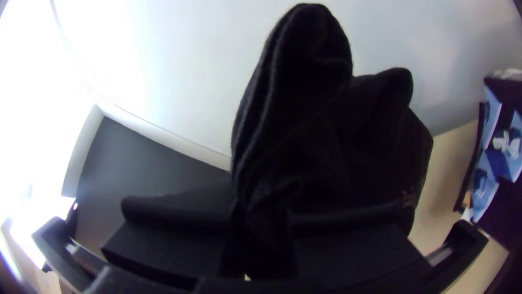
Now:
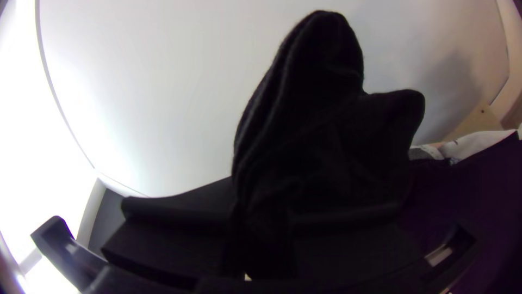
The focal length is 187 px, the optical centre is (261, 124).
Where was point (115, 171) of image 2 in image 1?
[113, 90]
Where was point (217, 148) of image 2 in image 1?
[257, 36]
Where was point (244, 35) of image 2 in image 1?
out of view
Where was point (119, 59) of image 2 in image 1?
out of view
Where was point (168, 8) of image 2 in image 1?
out of view
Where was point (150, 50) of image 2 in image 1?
out of view
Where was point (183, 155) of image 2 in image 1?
[202, 50]
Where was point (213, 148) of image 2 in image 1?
[251, 37]
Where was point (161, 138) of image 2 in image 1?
[176, 22]
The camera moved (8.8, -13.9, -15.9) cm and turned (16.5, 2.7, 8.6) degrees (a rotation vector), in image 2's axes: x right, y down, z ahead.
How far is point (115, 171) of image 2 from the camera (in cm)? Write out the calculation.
Match in image 1: (113, 90)
Lens distortion: too large to triangulate
Depth ~ 88.2 cm
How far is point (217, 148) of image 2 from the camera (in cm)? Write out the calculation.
Match in image 1: (257, 36)
Lens distortion: too large to triangulate
Depth ~ 54.8 cm
